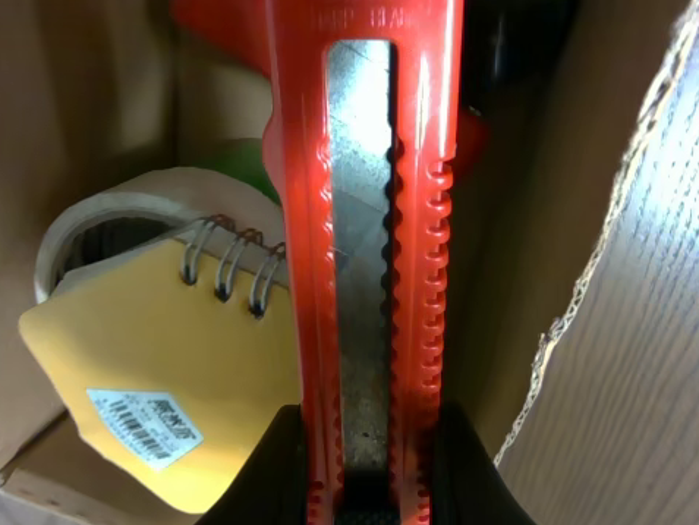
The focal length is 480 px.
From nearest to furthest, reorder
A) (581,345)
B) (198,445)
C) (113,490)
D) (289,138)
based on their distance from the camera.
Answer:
1. (289,138)
2. (198,445)
3. (113,490)
4. (581,345)

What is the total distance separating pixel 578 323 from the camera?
186mm

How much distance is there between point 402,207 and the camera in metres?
0.064

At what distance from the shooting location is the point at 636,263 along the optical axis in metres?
0.170

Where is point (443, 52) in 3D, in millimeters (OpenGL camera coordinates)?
(11, 25, -57)

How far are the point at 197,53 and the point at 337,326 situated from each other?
144 mm

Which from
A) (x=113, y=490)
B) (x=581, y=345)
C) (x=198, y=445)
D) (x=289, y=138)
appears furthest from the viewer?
(x=581, y=345)

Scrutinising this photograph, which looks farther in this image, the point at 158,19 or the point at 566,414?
the point at 566,414

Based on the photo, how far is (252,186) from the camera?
14.3cm

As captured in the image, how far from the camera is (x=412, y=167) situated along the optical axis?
6.2 centimetres

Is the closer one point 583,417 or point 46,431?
point 46,431

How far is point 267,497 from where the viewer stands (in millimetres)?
61

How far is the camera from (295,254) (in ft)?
0.227

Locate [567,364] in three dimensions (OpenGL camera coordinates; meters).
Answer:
(0.091, -0.042, -0.195)

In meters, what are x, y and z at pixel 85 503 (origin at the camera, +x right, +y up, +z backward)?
(-0.087, -0.080, -0.158)

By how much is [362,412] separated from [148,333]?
6.3 centimetres

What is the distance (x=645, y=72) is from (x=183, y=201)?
102 millimetres

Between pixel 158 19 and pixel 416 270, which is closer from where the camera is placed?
pixel 416 270

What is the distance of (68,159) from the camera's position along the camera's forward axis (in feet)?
0.492

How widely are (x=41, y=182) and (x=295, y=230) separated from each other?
4.52 inches

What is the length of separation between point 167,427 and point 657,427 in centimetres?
19.5

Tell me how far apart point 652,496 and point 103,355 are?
23.7 cm

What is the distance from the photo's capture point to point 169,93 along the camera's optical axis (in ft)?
0.598
